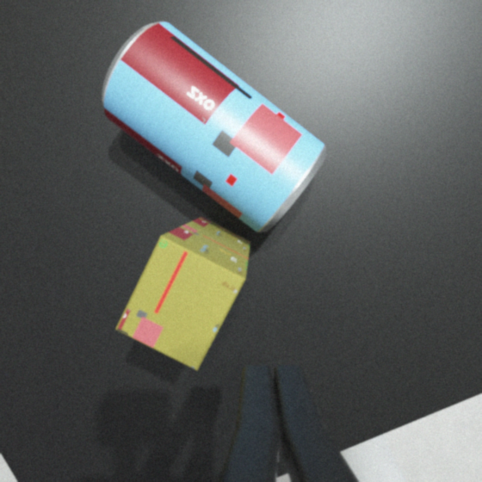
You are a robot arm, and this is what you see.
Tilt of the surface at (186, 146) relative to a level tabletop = 31°
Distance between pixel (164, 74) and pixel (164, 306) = 0.120 meters
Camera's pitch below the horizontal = 82°
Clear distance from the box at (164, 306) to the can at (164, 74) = 0.012 meters
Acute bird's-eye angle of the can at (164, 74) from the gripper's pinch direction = 37°
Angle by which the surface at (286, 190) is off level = 6°
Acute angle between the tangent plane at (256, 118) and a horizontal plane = 32°
